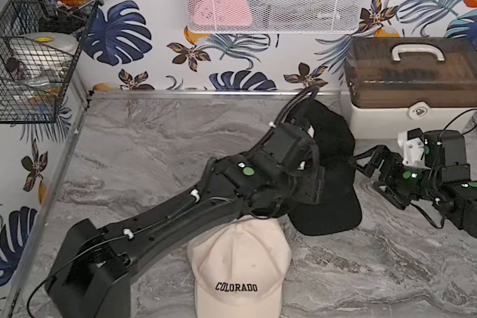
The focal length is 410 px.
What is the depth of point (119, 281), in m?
0.427
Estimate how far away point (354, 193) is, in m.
1.023
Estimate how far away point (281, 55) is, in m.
1.166
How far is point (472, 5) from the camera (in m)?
1.037
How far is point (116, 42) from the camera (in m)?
1.136
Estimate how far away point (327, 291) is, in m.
0.875
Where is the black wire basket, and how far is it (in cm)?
(17, 67), 85.8 cm
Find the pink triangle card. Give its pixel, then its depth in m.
(223, 6), 0.885 m
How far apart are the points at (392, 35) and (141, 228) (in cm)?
89.3
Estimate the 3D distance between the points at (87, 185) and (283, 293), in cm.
55.4
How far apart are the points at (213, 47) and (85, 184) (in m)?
0.494
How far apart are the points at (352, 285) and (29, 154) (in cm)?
81.7
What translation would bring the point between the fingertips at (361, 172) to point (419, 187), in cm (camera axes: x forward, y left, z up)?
-13.5, -7.1, -1.5
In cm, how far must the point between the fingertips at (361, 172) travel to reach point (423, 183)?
16.2
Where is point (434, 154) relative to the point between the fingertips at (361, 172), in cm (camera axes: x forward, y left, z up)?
-17.5, -7.9, 4.5
